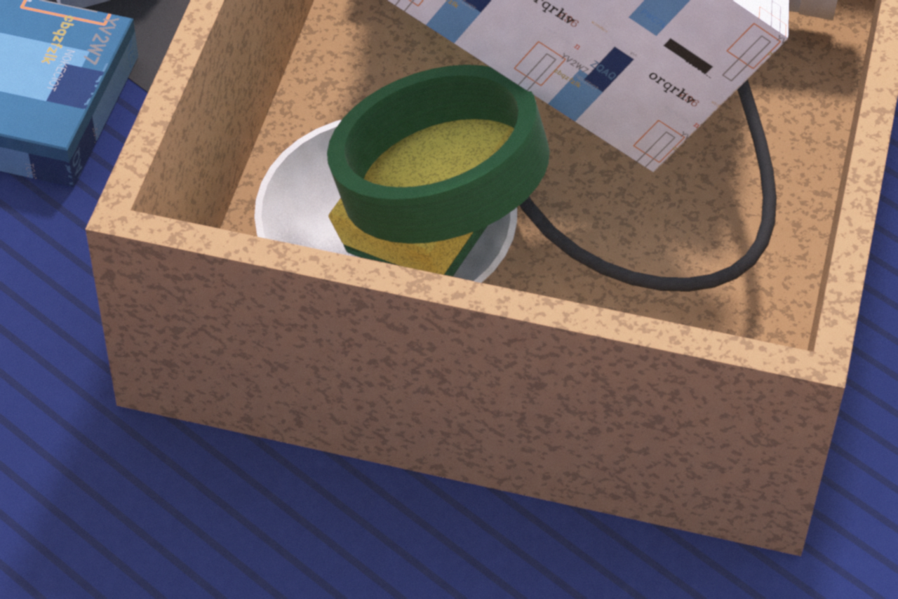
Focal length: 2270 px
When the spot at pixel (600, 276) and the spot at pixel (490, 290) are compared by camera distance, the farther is the spot at pixel (600, 276).
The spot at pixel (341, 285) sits 34.5 inches from the camera.
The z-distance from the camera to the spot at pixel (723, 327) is 39.9 inches.
